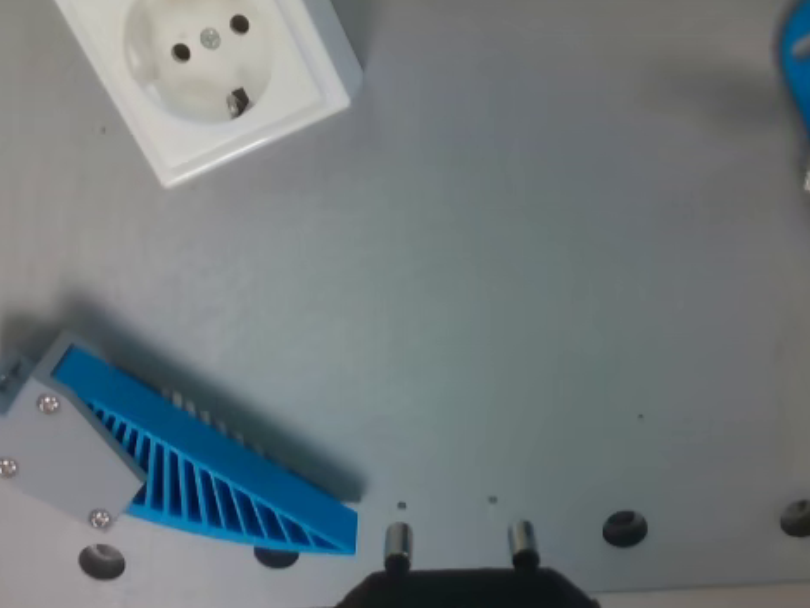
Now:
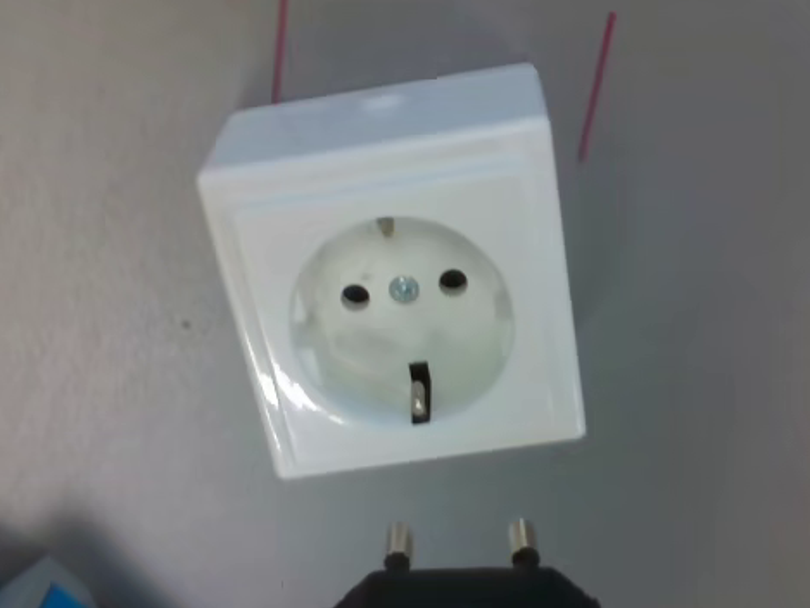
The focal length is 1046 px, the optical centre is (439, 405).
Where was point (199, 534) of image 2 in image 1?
[162, 289]
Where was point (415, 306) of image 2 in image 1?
[221, 49]
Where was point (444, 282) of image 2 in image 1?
[235, 26]
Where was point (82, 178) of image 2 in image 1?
[6, 41]
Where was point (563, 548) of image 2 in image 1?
[417, 236]
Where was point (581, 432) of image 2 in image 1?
[344, 100]
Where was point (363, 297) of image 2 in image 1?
[187, 53]
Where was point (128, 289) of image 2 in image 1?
[58, 113]
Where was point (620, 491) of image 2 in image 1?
[442, 180]
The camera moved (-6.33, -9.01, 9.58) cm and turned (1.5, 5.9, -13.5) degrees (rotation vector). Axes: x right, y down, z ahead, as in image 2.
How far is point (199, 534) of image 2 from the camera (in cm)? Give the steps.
In image 1: (162, 289)
Lens distortion: small
Without the rotation = (162, 289) rotated by (-1.5, -5.9, 13.5) degrees = (78, 237)
Shift in y = 237 − 534 = -297 px
Pixels from centre = 237 − 405 = -168 px
Depth = (focal length × move down − pixels from centre × move ahead) / shift = (1046 × (-9.01) − (-168) × 9.58) / (-297) = (-9424.46 − (-1609.44)) / (-297) = -7815.02 / (-297) = 26.3 cm
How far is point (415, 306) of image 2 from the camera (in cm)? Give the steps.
In image 1: (221, 49)
Lens distortion: small
Without the rotation = (221, 49) rotated by (-1.5, -5.9, 13.5) degrees = (198, 17)
Shift in y = 17 − 306 = -289 px
Pixels from centre = 17 − 405 = -388 px
Depth = (focal length × move down − pixels from centre × move ahead) / shift = (1046 × (-9.01) − (-388) × 9.58) / (-289) = (-9424.46 − (-3717.04)) / (-289) = -5707.42 / (-289) = 19.7 cm
